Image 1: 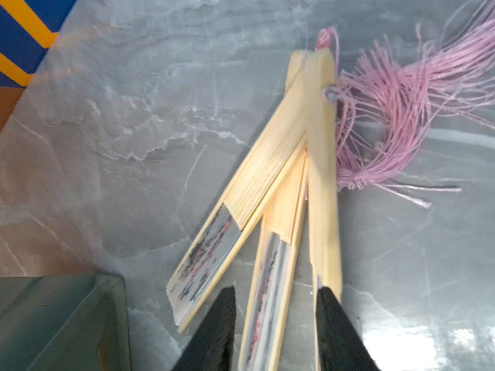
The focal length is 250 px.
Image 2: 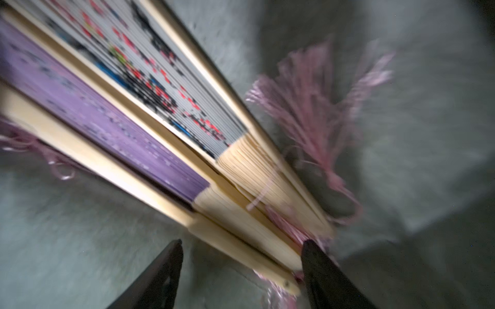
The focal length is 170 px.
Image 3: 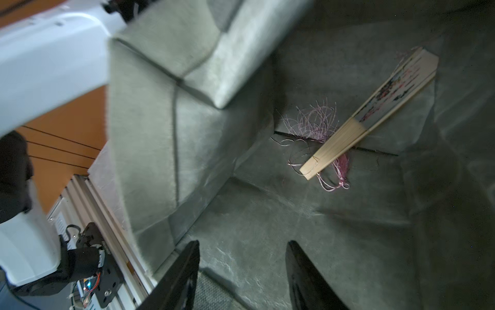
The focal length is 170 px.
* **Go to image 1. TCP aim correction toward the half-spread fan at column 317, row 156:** Right by 2 cm, up by 3 cm.
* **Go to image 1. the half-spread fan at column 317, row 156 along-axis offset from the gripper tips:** 6 cm.
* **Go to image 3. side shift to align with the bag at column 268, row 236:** Right by 3 cm.
